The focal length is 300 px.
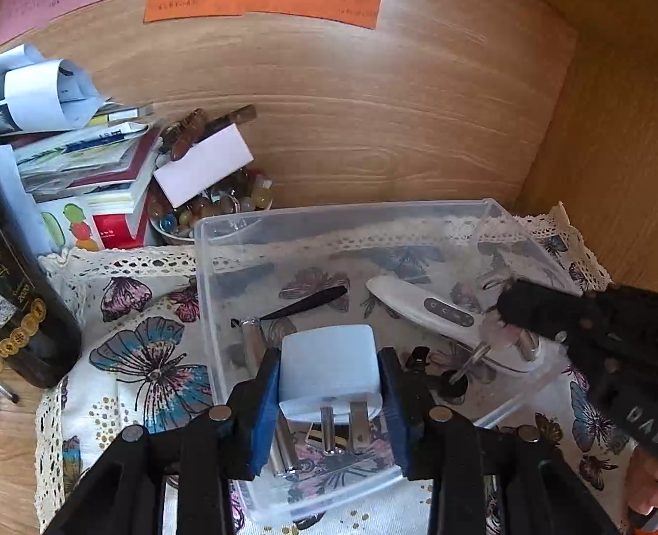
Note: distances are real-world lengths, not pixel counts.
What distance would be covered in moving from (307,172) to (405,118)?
12.5 centimetres

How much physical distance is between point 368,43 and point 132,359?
32.5 centimetres

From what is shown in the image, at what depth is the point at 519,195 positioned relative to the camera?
16.67 inches

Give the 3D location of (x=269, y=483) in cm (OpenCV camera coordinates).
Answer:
(-3.2, 11.4, 12.8)

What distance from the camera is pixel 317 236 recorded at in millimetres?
252

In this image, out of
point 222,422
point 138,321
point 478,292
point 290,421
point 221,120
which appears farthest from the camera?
point 478,292

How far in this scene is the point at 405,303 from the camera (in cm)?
21.7

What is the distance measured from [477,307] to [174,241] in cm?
26.1

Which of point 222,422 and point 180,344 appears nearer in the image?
point 222,422

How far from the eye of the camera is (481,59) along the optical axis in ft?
0.828

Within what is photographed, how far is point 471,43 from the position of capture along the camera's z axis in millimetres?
237

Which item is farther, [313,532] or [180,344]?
[180,344]

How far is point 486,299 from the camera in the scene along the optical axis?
0.843 ft

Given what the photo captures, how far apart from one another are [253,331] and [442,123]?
30.7cm

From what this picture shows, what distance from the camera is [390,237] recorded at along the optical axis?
0.931 feet

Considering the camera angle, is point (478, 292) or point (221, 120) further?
point (478, 292)

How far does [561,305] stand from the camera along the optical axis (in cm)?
10.6

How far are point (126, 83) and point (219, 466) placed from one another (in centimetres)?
28.9

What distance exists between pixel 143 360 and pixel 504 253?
1.004 ft

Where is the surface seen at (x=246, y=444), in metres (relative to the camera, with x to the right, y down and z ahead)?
(-0.022, 0.047, 0.067)

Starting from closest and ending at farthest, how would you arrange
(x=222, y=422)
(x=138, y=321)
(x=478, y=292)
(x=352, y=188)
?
(x=222, y=422) < (x=138, y=321) < (x=478, y=292) < (x=352, y=188)

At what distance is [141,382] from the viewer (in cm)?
14.9

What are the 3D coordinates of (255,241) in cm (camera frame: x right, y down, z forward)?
(-5.6, -2.0, 22.4)
